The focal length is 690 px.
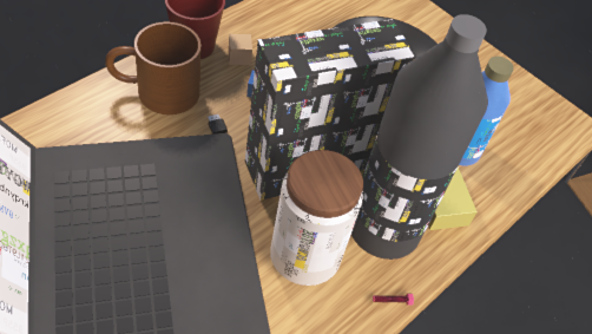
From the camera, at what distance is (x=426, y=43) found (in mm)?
987

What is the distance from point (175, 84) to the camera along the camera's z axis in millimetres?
841

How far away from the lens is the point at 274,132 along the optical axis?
72.4 cm

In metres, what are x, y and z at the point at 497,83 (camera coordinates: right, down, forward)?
(0.232, -0.097, 0.794)

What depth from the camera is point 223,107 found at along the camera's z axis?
900 millimetres

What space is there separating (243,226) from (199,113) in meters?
0.184

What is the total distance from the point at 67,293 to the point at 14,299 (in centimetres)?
5.3

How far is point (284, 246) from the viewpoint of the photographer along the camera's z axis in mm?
713

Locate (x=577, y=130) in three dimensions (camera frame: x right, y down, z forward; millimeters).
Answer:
(393, -51, 957)

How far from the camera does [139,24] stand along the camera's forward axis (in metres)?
2.271

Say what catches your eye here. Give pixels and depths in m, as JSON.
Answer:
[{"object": "jar", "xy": [315, 216], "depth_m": 0.653}, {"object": "bottle", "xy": [421, 141], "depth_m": 0.629}, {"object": "laptop", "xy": [37, 277], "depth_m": 0.714}, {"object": "mug", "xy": [163, 80], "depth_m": 0.834}]

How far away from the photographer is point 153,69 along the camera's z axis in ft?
2.693

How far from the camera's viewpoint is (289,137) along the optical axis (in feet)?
2.427
